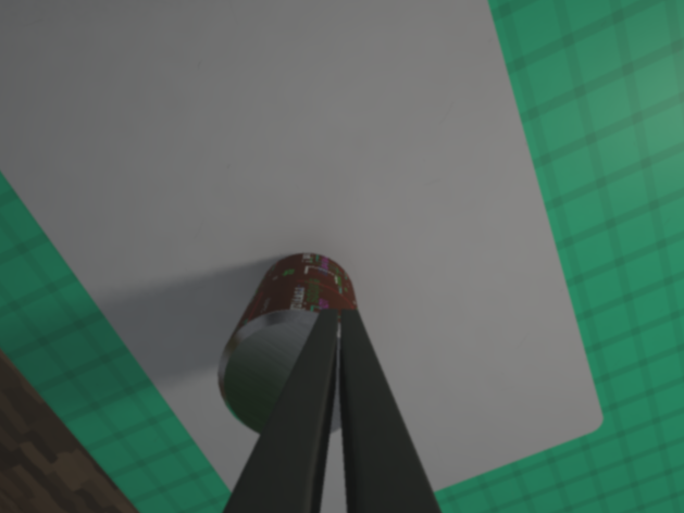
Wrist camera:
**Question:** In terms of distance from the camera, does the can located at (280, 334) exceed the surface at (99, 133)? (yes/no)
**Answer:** no

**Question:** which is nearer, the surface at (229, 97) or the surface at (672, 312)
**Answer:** surface at (229, 97)

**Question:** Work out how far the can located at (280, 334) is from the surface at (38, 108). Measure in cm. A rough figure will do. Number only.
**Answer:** 23

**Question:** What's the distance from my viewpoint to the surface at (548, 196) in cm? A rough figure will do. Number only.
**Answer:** 25

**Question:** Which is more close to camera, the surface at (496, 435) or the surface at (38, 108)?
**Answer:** surface at (38, 108)

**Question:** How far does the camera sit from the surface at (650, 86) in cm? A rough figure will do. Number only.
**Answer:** 24

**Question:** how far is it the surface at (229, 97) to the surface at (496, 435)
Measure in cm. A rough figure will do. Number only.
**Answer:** 36

